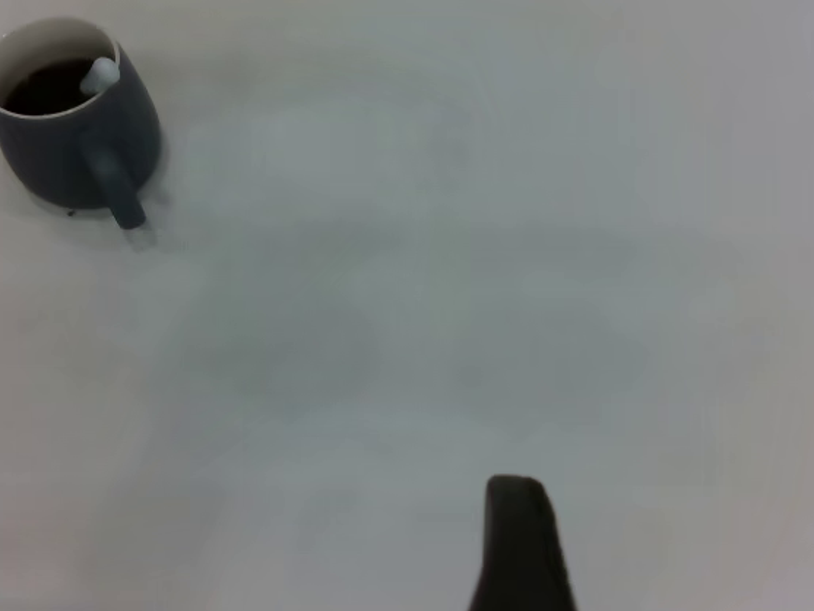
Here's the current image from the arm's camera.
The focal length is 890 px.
Prompt: Is the width of the cup at (69, 120) smaller than 0.2 m?
A: No
B: Yes
Response: B

Prompt: What should the robot do to move the cup at (69, 120) to where the spoon at (100, 78) is? Give the distances along the camera's left/right, up/down and forward/back.
A: right 0.013 m; down 0.026 m; forward 0.012 m
B: right 0.013 m; up 0.026 m; forward 0.012 m
Response: B

